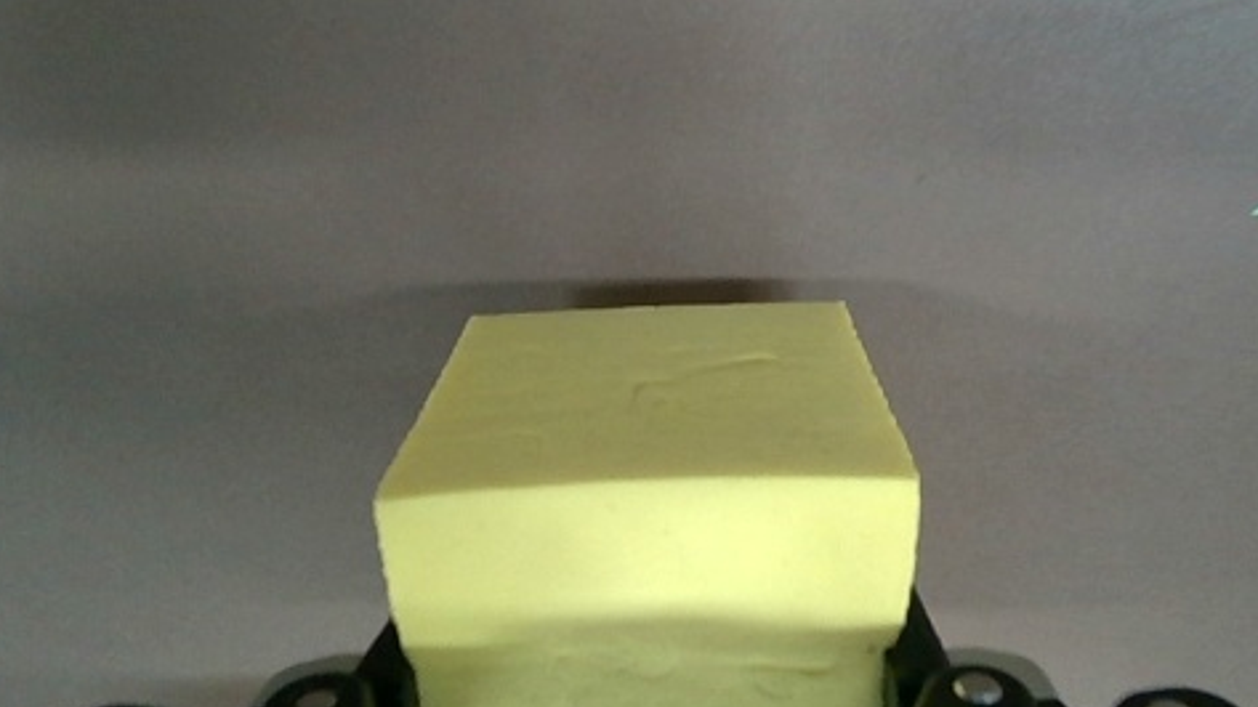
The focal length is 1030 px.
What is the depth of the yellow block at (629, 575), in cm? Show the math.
True size ≈ 6.0 cm
Opposite edges: (386, 575), (910, 575)
Size in pixels = 910 - 386 = 524 px
Depth = focal length * true size / size in pixels = 1030 * 6.0 / 524 = 11.8 cm
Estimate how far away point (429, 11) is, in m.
0.183
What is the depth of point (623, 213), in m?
0.192
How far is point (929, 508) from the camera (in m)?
0.206
